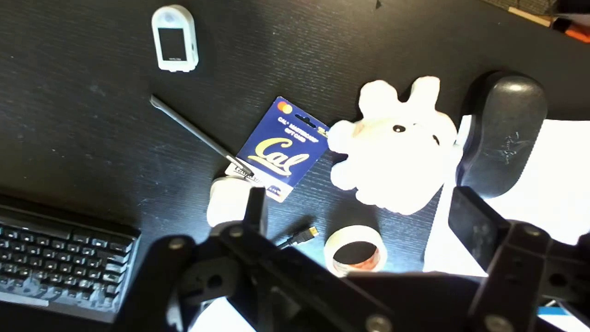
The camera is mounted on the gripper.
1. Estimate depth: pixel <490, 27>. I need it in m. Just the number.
0.382
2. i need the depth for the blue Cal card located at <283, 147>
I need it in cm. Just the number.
43.9
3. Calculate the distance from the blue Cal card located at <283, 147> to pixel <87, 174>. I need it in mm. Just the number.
262
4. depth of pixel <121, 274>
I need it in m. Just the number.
0.494
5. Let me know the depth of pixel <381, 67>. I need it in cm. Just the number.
39.7
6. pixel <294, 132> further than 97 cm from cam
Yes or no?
no
